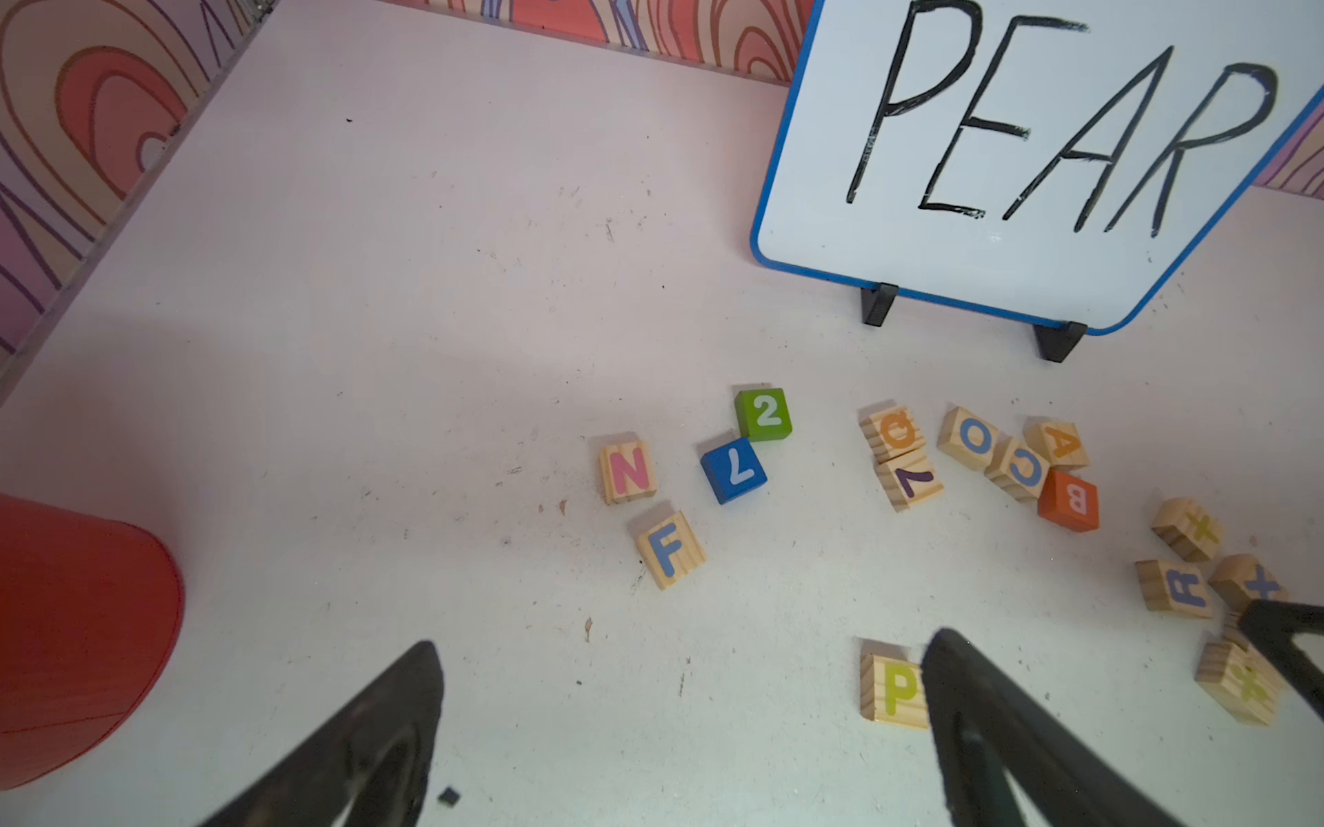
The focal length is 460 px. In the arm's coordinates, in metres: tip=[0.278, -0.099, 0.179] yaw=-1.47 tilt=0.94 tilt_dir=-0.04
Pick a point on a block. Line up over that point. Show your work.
Block: pixel (760, 406)
Going straight down, the gripper lands at: (605, 659)
Gap right in the image: about 0.090 m
Gap up in the image: about 0.135 m
Image right, in the arm's axes = (cos(yaw), sin(yaw)) = (cos(-1.47), sin(-1.47)) = (0.101, -0.995)
Image up, in the arm's axes = (-sin(yaw), cos(yaw)) = (0.995, 0.101)
Move = gap right * image right + gap up * image up = 0.090 * (0.101, -0.995) + 0.135 * (0.995, 0.101) = (0.143, -0.076) m
Target = tip + move = (0.278, -0.099) + (0.143, -0.076) = (0.421, -0.175) m
Length of the move = sqrt(0.143^2 + (-0.076)^2) = 0.162 m
Lined up before the move (within 0.02 m)? 0.162 >= 0.02, so no
